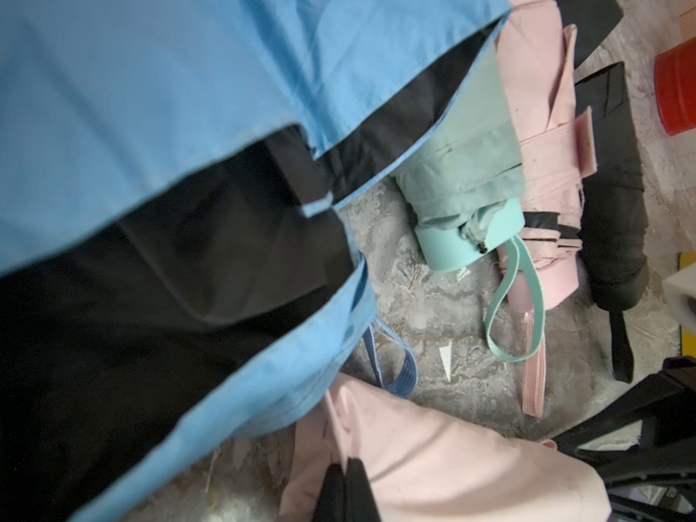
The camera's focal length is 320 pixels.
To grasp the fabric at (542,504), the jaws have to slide right.
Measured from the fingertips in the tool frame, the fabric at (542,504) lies 7.8 cm right, 3.8 cm down and 1.5 cm forward.
